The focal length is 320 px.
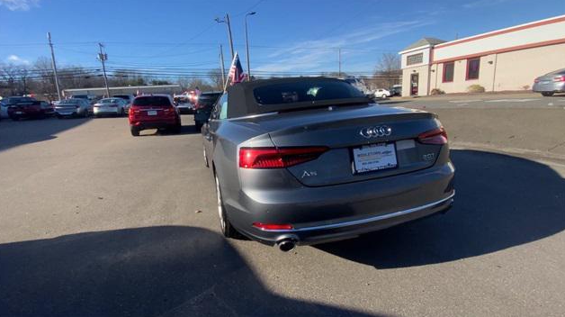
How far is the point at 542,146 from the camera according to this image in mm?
6453

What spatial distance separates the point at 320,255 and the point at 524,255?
1.76m

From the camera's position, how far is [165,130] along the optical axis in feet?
45.2

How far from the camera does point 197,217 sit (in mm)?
4072

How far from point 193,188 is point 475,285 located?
4.09m

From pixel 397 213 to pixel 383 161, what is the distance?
1.37 feet

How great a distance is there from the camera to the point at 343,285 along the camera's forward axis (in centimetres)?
254

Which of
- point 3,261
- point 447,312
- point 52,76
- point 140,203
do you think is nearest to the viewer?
point 447,312

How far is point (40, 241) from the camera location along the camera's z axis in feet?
11.6

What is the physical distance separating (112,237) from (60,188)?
9.34 ft

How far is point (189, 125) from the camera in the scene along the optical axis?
16.0 meters

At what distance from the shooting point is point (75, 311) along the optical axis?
236 centimetres

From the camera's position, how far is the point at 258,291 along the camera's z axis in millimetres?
2515

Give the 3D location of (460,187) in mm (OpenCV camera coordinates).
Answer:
(2508, 412, 4567)

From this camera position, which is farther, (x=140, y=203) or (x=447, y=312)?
(x=140, y=203)

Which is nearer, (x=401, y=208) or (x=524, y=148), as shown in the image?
(x=401, y=208)

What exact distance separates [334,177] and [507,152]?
5874 millimetres

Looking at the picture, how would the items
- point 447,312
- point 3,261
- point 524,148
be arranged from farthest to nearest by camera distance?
point 524,148
point 3,261
point 447,312

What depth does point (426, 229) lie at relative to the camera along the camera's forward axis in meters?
3.39

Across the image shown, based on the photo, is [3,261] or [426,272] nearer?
[426,272]

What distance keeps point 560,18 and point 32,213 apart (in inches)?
1402

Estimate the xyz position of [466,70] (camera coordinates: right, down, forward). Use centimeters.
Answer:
(1979, -945, 3480)

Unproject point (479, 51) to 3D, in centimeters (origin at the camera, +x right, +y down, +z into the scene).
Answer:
(2022, -1097, 3326)
